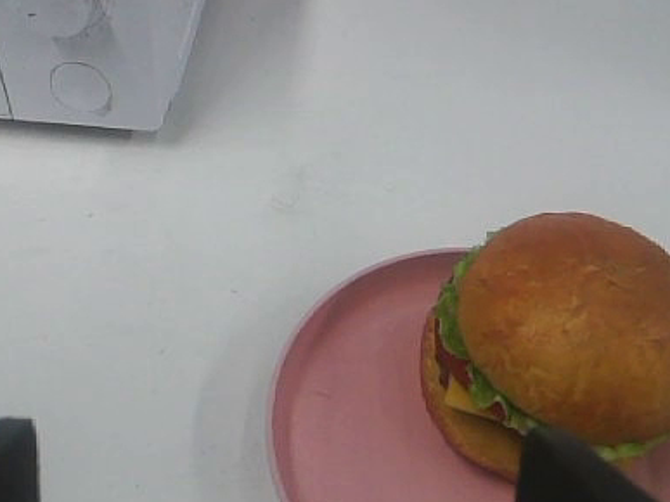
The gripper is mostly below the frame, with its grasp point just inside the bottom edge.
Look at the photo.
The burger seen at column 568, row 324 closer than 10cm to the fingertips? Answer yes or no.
No.
